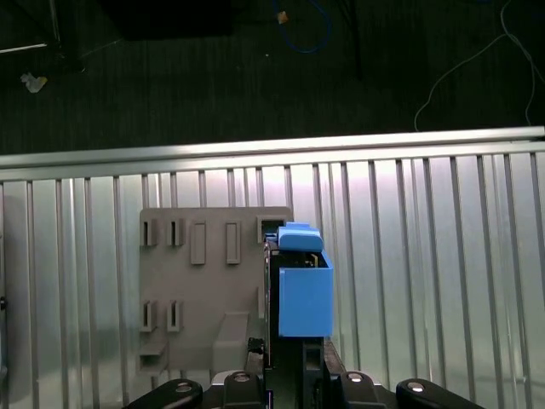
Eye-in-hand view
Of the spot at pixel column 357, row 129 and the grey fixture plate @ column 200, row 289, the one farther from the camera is the spot at pixel column 357, row 129.
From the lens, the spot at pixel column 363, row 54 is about 1282mm away.
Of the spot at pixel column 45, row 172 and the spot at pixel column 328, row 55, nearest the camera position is the spot at pixel column 45, row 172.
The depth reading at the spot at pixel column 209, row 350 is 449mm.
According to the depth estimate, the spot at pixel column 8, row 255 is 453mm from the camera.
